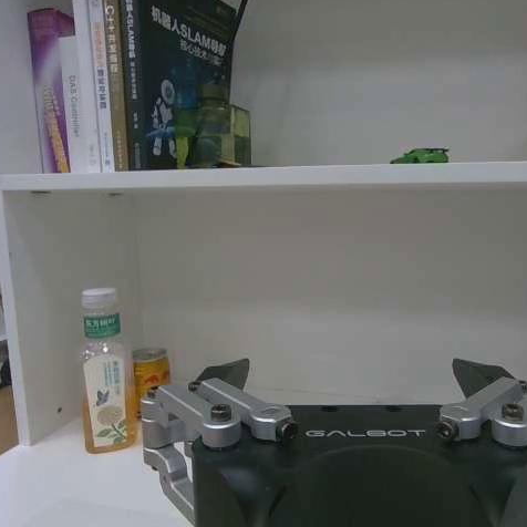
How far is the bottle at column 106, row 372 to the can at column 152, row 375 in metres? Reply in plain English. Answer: The straight-line distance between the bottle at column 106, row 372 and the can at column 152, row 375 is 0.092 m.
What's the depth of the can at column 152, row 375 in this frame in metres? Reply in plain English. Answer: The picture puts the can at column 152, row 375 at a depth of 0.616 m.
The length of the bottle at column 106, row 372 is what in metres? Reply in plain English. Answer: The longest side of the bottle at column 106, row 372 is approximately 0.206 m.
